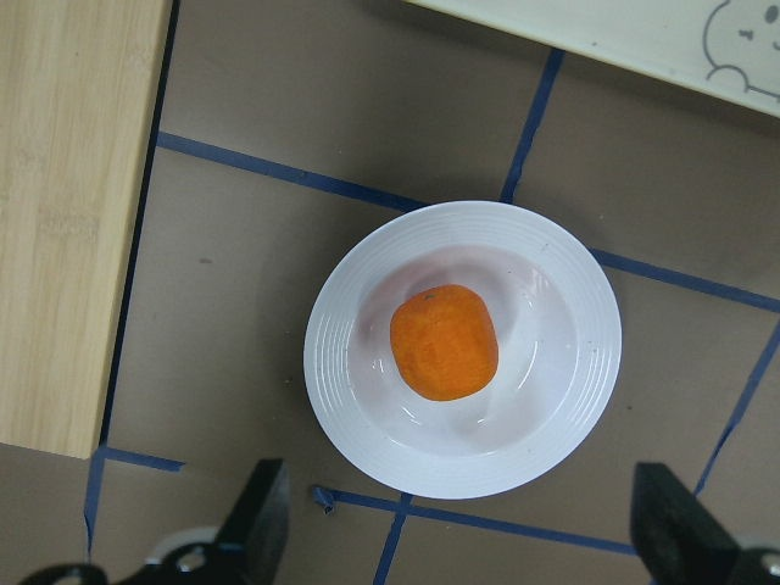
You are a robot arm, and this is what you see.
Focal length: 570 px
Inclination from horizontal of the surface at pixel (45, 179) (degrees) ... 2
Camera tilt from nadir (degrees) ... 17
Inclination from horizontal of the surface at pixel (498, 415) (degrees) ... 28
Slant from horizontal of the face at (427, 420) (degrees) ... 26
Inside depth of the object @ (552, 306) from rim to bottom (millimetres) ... 29
